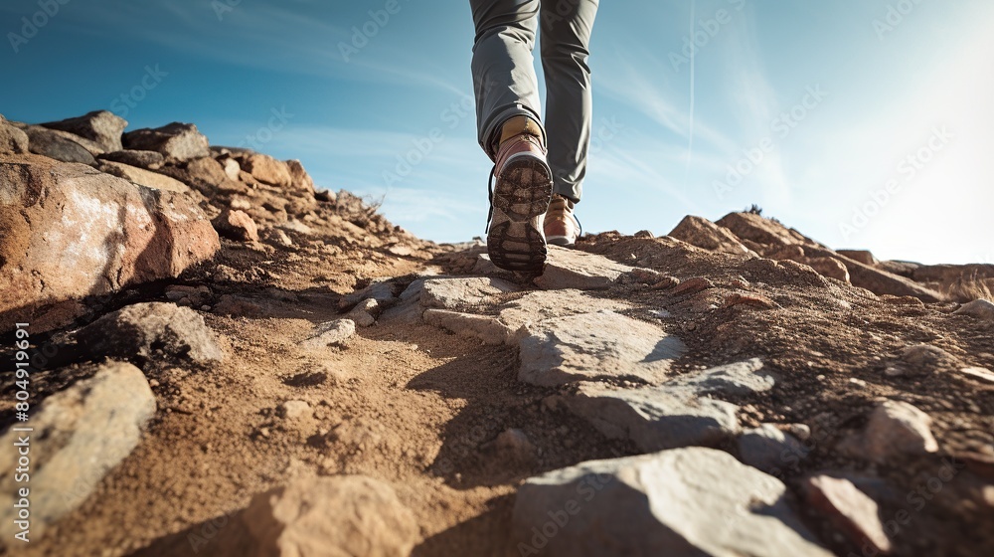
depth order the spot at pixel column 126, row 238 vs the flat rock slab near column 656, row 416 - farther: spot at pixel column 126, row 238
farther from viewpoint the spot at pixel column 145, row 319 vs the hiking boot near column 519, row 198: hiking boot near column 519, row 198
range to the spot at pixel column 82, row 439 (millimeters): 531
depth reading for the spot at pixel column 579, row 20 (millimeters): 1296
